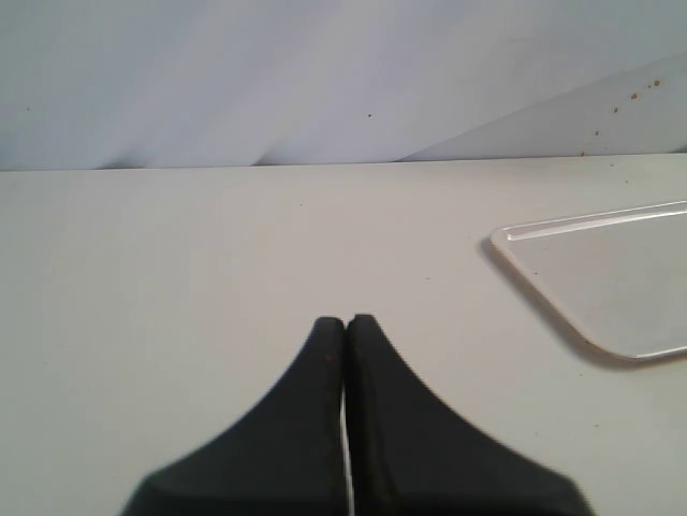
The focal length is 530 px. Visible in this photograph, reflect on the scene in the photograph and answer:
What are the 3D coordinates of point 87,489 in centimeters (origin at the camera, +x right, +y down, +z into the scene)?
(-14.3, 14.3, 30.0)

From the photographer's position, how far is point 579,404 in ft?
1.135

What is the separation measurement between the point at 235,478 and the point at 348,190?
57.4 centimetres

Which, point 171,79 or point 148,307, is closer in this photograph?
point 148,307

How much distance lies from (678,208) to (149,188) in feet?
1.959

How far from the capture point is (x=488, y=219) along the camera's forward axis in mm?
560

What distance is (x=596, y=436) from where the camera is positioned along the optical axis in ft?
1.066

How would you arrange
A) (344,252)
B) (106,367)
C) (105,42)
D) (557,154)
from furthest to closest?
(557,154) > (105,42) > (344,252) > (106,367)

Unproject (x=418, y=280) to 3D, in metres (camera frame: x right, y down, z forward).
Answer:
(0.068, 0.040, 0.469)

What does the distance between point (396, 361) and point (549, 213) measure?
1.710 ft

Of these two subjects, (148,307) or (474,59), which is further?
(474,59)

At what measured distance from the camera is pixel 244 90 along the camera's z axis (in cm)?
63.8

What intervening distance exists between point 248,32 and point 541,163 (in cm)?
39.9

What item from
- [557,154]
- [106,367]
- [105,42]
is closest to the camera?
[106,367]

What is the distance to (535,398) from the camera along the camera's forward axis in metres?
0.351

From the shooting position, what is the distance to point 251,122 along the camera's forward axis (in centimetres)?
65.9

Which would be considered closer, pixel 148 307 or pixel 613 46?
pixel 148 307

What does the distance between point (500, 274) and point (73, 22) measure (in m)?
0.523

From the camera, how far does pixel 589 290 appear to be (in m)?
0.451

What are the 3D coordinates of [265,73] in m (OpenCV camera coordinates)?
(-0.090, -0.190, 0.628)

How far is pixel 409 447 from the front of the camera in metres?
0.069

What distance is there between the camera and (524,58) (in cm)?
63.3

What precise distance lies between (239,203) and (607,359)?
0.400 metres
